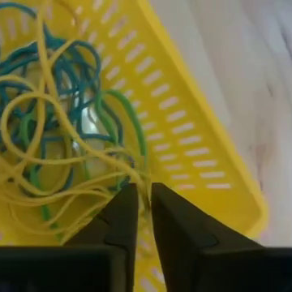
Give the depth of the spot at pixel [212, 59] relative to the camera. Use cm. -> 19.3 centimetres
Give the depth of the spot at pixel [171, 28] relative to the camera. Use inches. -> 7.1 inches
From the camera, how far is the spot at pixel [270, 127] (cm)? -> 21.2 centimetres
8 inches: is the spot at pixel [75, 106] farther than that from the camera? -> no
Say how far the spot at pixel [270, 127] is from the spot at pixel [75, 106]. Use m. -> 0.151 metres
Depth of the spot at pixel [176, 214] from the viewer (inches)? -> 3.1 inches
